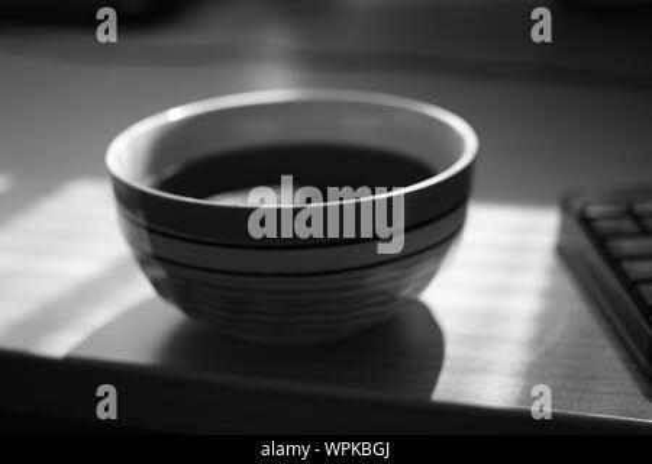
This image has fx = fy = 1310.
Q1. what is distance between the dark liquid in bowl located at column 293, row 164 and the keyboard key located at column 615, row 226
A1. 11.0 centimetres

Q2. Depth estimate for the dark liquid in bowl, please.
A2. 44.5 centimetres

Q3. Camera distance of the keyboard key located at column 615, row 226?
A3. 44.0 centimetres

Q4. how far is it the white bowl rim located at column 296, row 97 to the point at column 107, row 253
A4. 9.1 centimetres

